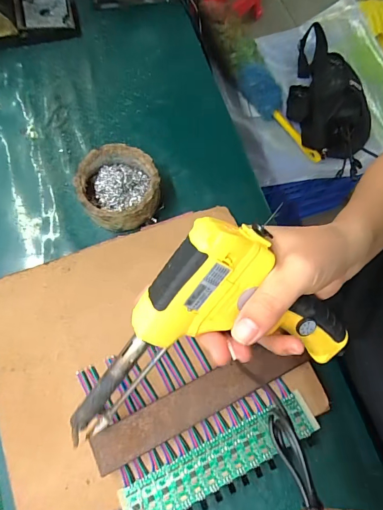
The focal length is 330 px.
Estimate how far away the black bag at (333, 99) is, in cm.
82.9
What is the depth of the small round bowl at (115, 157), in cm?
35.0
